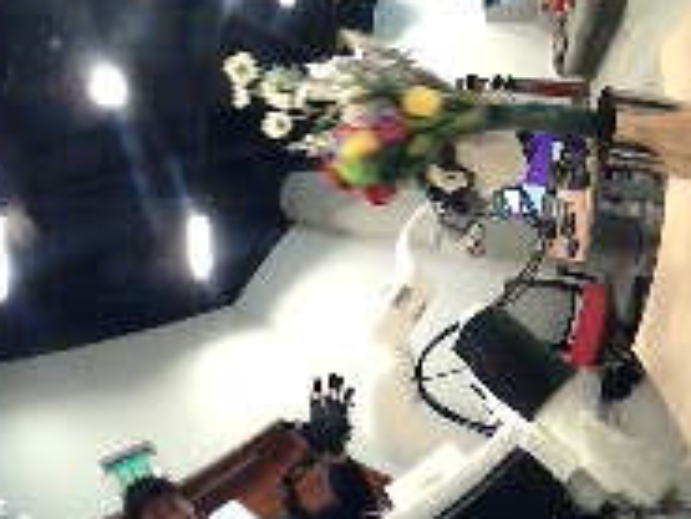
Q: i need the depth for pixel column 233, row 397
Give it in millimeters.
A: 1903 millimeters
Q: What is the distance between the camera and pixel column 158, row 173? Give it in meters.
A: 2.422 meters
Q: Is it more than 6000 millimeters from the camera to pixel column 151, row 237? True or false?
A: False
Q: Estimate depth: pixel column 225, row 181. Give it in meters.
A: 3.077 meters
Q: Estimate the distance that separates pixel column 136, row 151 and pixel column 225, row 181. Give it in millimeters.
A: 1086 millimeters
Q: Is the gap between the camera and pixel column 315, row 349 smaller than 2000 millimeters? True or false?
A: False
